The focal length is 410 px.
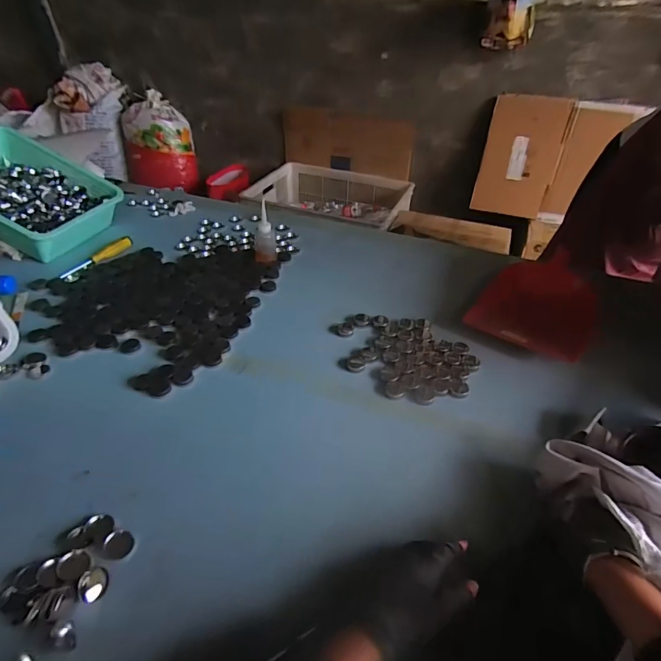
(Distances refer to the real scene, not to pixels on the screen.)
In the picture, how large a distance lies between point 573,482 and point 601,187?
965 millimetres

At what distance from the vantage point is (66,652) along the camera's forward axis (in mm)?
433

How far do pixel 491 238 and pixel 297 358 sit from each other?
4.423ft

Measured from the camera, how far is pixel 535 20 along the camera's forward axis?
163.2 centimetres

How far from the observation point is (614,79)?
1618 mm

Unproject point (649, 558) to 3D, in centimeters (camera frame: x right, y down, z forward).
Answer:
(30.1, 21.5, 38.5)

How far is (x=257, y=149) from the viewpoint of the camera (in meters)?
2.329

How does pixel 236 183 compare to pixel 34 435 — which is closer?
pixel 34 435

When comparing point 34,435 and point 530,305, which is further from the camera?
point 530,305

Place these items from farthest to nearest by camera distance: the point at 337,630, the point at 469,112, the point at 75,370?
the point at 469,112, the point at 75,370, the point at 337,630

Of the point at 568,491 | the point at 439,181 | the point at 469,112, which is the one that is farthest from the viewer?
the point at 439,181

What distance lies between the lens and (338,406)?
0.697m

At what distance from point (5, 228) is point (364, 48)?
175.2 centimetres

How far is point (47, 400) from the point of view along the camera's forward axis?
0.703 metres

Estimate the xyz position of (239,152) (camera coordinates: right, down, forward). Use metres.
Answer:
(-0.535, -1.046, 2.395)

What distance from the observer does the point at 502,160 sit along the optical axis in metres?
1.905

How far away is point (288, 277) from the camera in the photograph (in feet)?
3.208

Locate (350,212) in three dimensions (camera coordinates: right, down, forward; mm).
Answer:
(108, -645, 2231)

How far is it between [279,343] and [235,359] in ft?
0.300

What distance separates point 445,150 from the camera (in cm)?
201.8

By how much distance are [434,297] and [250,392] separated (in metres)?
0.538

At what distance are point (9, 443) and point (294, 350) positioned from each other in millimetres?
481

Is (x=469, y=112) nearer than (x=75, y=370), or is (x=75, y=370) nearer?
(x=75, y=370)
